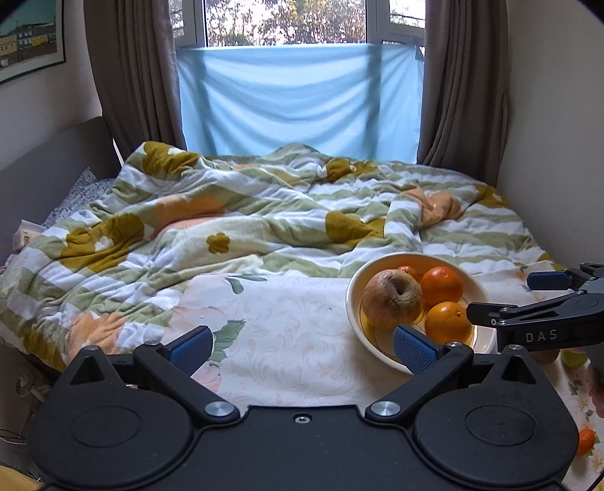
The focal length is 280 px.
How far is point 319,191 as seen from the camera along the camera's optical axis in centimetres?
100.6

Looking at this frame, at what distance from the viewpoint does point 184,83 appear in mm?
1185

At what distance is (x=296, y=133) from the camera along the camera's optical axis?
1.377 m

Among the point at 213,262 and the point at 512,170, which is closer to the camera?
the point at 213,262

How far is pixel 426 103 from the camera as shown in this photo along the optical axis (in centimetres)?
110.8

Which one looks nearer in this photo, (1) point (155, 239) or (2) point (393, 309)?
(2) point (393, 309)

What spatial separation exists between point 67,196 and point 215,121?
0.867m

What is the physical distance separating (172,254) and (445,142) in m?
1.294

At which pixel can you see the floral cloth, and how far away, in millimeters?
(287, 321), 341 millimeters

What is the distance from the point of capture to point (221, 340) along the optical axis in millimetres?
319

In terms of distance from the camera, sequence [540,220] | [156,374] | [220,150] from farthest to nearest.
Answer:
[220,150], [540,220], [156,374]

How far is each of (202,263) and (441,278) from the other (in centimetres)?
56.9

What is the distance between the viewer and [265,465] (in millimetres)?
44

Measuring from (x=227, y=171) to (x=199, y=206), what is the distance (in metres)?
0.162

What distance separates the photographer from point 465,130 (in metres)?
1.116

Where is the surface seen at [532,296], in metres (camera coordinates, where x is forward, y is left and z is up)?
(0.342, -0.373, -0.053)

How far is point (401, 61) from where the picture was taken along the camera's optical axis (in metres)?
1.084

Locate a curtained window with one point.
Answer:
(298,102)

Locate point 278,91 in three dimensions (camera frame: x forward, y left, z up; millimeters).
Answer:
(1241, 123, 878)
